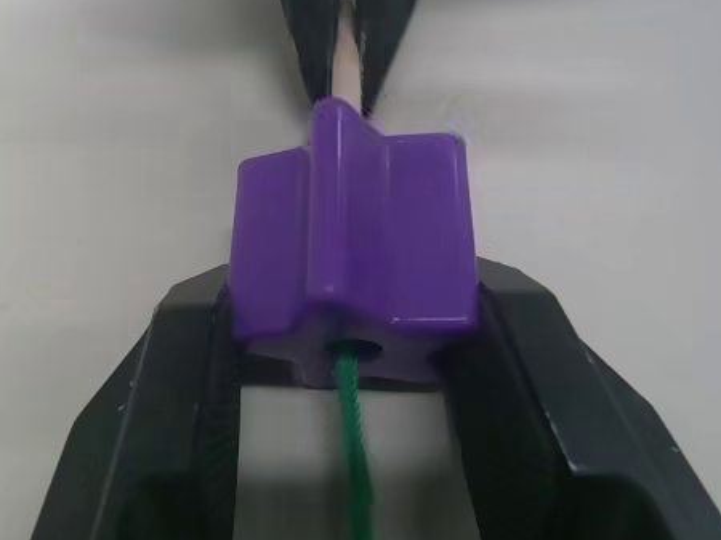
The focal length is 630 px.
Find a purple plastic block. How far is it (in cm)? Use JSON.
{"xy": [351, 237], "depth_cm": 7.4}
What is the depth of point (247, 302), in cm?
7.8
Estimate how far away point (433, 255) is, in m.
0.077
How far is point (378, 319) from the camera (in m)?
0.072
